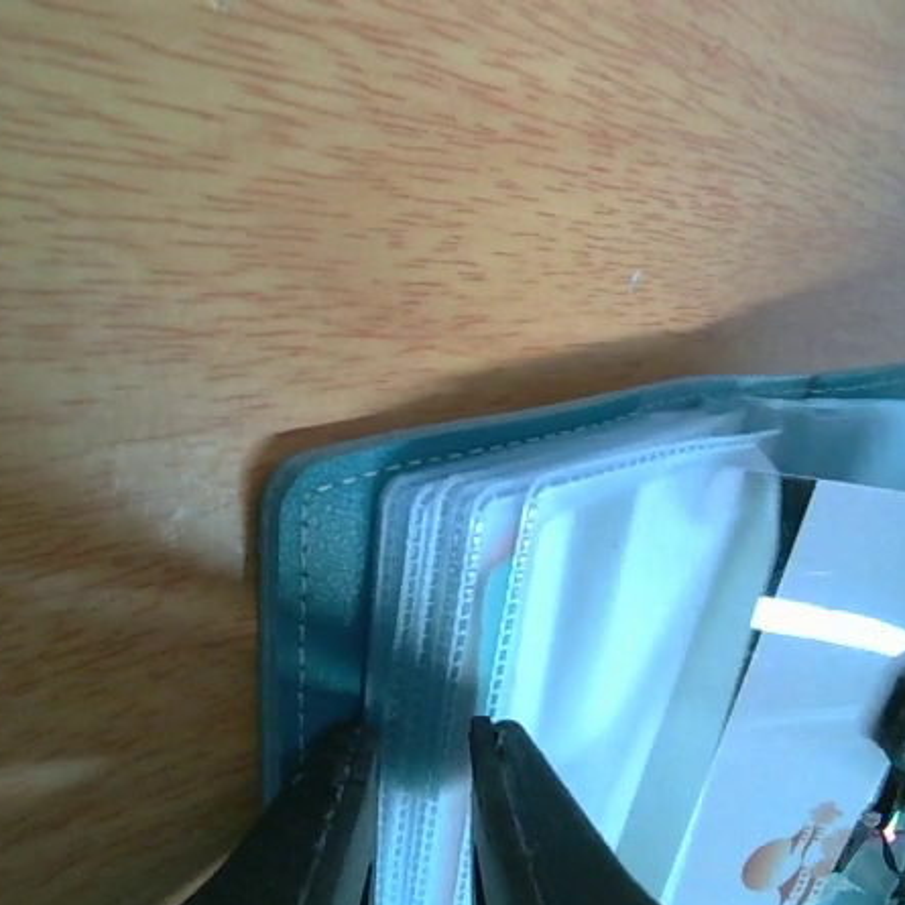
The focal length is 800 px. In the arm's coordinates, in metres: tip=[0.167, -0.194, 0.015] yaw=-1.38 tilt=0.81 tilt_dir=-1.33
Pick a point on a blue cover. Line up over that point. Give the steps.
Blue cover: pixel (306, 590)
Where the gripper would land: (424, 764)
Error right in the image ~ -0.011 m
Error up in the image ~ 0.027 m
Image right, in the arm's axes = (cos(yaw), sin(yaw)) = (cos(-1.38), sin(-1.38)) = (0.190, -0.982)
Image up, in the arm's axes = (-sin(yaw), cos(yaw)) = (0.982, 0.190)
Move = error right * image right + error up * image up = -0.011 * (0.190, -0.982) + 0.027 * (0.982, 0.190) = (0.024, 0.016) m
Goal = tip + move = (0.167, -0.194) + (0.024, 0.016) = (0.191, -0.178) m
Distance to move = sqrt(0.024**2 + 0.016**2) = 0.029 m
Lined up already (within 0.02 m)? 0.029 >= 0.02, so no
